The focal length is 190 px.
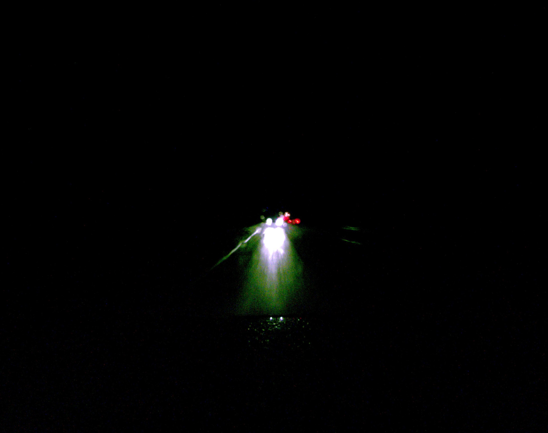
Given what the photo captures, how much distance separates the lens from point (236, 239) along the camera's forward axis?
1240 centimetres

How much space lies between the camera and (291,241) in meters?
12.8

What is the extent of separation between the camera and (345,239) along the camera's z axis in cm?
1383

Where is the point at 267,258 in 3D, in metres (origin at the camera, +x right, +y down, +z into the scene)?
(-0.30, 1.62, 7.81)

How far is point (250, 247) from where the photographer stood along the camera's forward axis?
1036cm

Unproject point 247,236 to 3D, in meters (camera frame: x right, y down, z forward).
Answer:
(-2.16, 1.35, 14.79)

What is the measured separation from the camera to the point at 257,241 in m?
13.2

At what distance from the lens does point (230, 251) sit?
8.84 metres

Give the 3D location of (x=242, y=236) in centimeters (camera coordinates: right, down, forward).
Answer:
(-248, 134, 1471)

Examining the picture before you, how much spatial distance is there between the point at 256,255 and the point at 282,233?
1099 centimetres

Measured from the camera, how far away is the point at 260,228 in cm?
2586

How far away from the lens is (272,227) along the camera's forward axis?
31240 mm

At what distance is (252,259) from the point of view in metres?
7.61

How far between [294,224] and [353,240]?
21.2 metres
